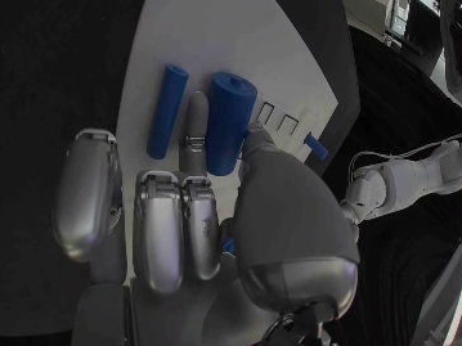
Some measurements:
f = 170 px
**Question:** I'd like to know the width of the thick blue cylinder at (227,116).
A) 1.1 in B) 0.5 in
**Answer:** A

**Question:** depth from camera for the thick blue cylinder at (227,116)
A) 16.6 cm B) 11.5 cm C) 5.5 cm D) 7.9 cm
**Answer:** B

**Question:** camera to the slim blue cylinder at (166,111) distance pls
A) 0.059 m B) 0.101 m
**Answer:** B

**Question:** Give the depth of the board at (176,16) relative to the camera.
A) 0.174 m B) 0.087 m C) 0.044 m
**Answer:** B

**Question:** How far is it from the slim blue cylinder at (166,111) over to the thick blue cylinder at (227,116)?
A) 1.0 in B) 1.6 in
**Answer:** B

